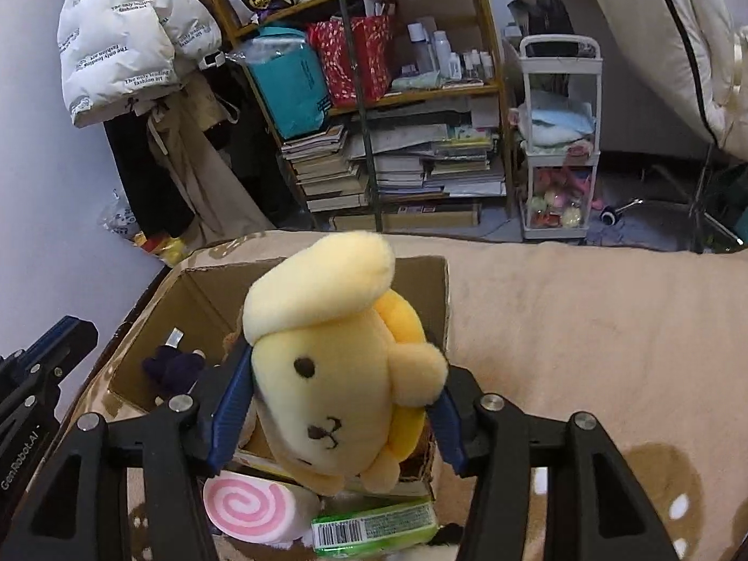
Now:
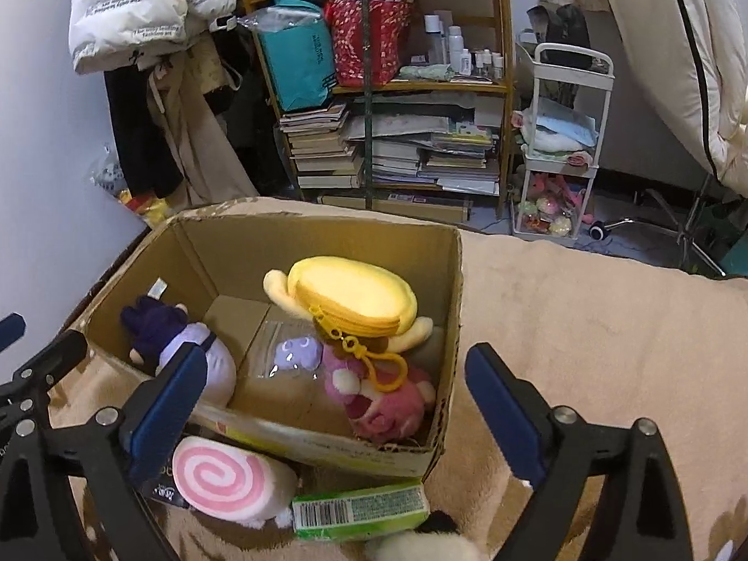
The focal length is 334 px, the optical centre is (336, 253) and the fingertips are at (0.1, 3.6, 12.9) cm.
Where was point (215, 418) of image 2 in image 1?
[238, 455]
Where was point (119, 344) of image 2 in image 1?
[144, 392]
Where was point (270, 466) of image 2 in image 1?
[290, 492]
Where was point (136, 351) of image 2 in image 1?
[160, 398]
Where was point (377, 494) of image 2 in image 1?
[388, 512]
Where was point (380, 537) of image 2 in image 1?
[395, 551]
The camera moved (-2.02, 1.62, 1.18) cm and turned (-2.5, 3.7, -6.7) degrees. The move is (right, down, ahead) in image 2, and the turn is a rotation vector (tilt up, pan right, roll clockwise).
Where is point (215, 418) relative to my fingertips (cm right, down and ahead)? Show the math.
Same point in image 1: (238, 455)
Lens distortion: too large to triangulate
Estimated depth: about 16.7 cm
Right of the camera: about -7.0 cm
Down from the camera: about 9.6 cm
Offset = (right, down, depth) - fingertips = (-7.0, 9.6, 16.7) - (0.1, 3.6, 12.9) = (-7.1, 6.0, 3.8) cm
Between the fingers? no
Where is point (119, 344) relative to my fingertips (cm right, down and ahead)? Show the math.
Same point in image 1: (144, 392)
Lens distortion: too large to triangulate
Estimated depth: about 21.8 cm
Right of the camera: about -17.4 cm
Down from the camera: about 7.3 cm
Offset = (right, down, depth) - fingertips = (-17.4, 7.3, 21.8) - (0.1, 3.6, 12.9) = (-17.5, 3.7, 8.9) cm
Between the fingers? no
